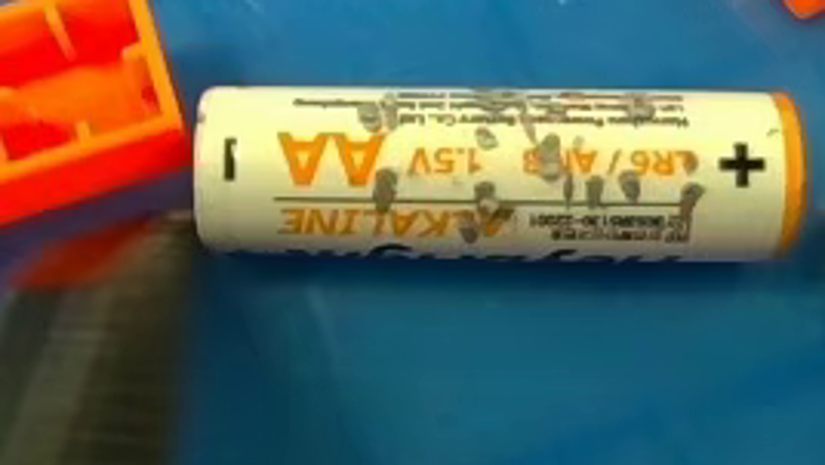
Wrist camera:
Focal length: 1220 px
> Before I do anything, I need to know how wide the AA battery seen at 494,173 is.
1.4 cm
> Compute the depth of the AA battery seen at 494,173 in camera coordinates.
10.0 cm
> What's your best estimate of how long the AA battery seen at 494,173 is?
5.1 cm
